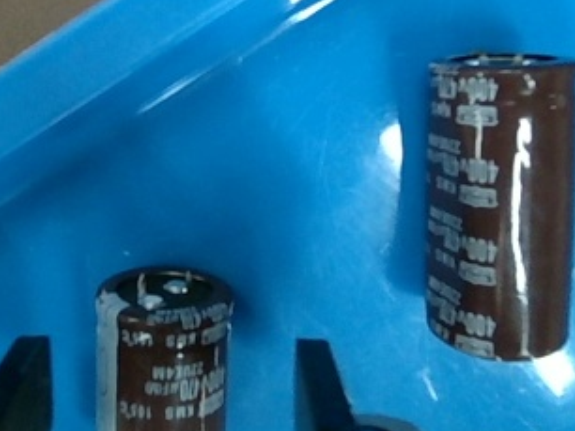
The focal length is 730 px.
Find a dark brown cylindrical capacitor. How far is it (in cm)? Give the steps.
Pixel: (504, 108)
Edge pixels: (429, 205), (574, 208)
Size in pixels = √((574 - 429)² + (208 - 205)²) = 145 px
Real size ≈ 2.9 cm
Distance from the camera = focal length · real size / size in pixels = 730 · 2.9 / 145 = 14.6 cm
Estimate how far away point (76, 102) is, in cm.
13.9
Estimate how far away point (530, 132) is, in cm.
14.2
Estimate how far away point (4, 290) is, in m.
0.176
